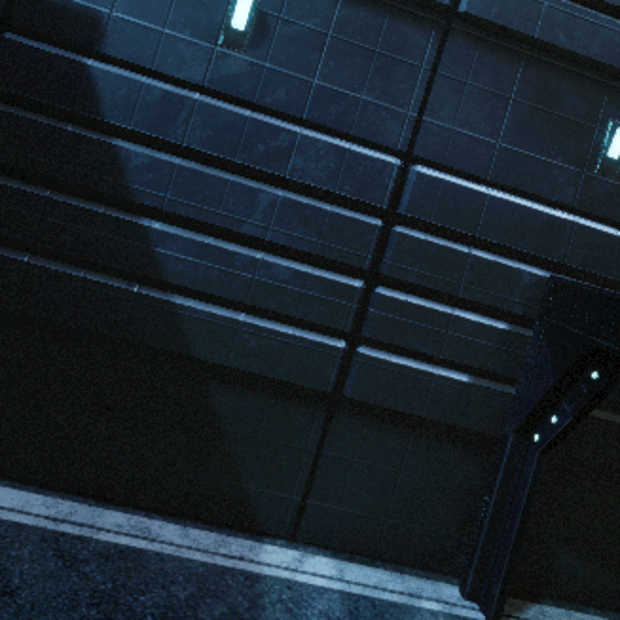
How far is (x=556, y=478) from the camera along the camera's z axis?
10065 mm

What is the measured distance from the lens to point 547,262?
9228 mm

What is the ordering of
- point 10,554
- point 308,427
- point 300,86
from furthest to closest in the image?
point 308,427
point 300,86
point 10,554

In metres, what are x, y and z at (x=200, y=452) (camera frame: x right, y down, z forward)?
(-1.56, 1.95, 9.45)

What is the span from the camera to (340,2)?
835 cm

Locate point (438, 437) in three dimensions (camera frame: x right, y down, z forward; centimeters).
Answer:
(202, 186, 975)

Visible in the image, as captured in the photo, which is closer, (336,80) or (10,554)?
(10,554)

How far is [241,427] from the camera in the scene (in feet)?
31.0

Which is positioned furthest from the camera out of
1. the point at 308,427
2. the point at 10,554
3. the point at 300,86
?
the point at 308,427

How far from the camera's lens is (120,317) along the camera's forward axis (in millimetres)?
8760

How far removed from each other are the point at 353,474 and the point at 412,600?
180 cm

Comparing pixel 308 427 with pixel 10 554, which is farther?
pixel 308 427

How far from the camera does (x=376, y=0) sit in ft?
27.5

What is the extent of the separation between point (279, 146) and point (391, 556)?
21.1 ft

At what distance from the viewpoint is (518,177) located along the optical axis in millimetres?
9091

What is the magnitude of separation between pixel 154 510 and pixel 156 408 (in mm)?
1512

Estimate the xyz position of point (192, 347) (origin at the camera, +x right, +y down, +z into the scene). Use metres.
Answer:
(-1.63, 0.45, 8.93)

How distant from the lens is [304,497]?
996 centimetres

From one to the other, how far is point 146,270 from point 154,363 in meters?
1.38

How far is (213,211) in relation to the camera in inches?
338

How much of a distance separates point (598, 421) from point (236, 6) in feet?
27.6

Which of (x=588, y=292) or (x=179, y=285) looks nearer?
(x=588, y=292)

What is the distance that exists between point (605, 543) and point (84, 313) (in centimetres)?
885
